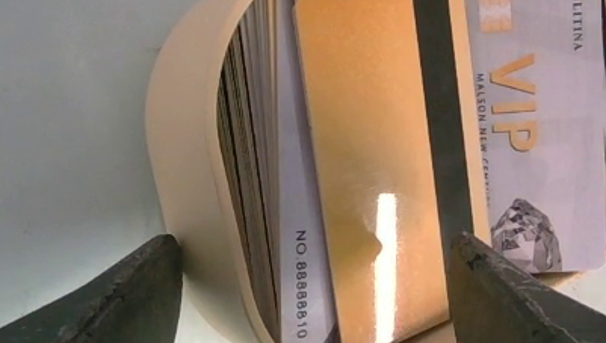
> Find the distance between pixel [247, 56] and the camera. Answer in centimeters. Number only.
13.9
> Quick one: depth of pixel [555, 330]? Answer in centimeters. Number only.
8.8
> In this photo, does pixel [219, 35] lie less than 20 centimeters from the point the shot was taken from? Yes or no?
Yes
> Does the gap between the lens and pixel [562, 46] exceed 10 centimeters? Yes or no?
Yes
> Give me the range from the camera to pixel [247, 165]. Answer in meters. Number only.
0.142
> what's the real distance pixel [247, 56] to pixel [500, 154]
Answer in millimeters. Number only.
79
